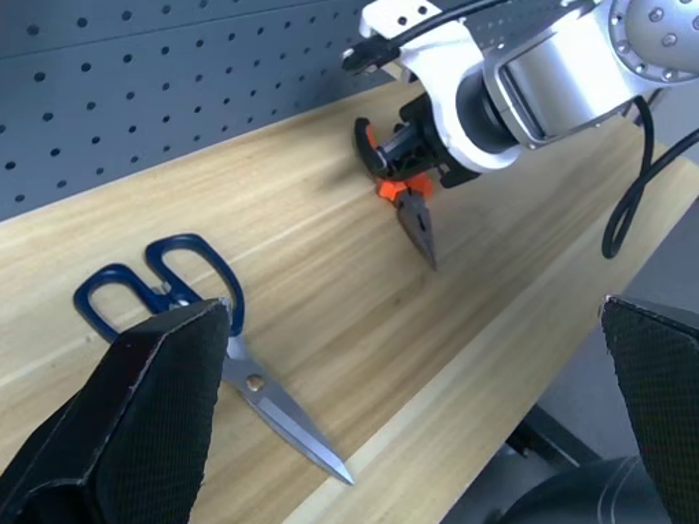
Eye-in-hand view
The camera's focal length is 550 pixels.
**Question:** What's the extra depth of the nose at (420, 224) beyond the surface at (428, 450)?
A: 2.1 inches
B: 4.2 inches
C: 3.0 inches
**Answer:** B

**Question:** how far away is the surface at (486, 123) from the camera in this shot
A: 11.5 inches
B: 47.5 inches
C: 18.4 inches
D: 29.6 inches
**Answer:** A

**Question:** which is deeper the surface at (147, 48) or the surface at (223, 105)
A: the surface at (223, 105)
B: the surface at (147, 48)
**Answer:** A

**Question:** The surface at (131, 171) is how far from the camera?
A: 1.9 inches
B: 14.7 inches
C: 7.4 inches
D: 3.8 inches
**Answer:** B

